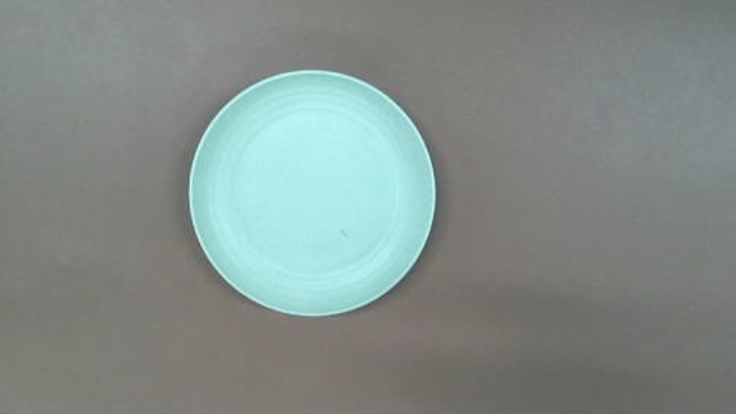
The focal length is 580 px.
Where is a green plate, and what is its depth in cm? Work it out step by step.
Pixel: (313, 179)
Edge pixels: (190, 193), (434, 193)
Apparent size = 434 - 190 = 244 px
Physical size ~ 22.6 cm
Depth = focal length * physical size / apparent size = 580 * 22.6 / 244 = 53.7 cm
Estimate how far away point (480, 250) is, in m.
0.564
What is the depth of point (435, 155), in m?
0.551
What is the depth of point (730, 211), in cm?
55.5
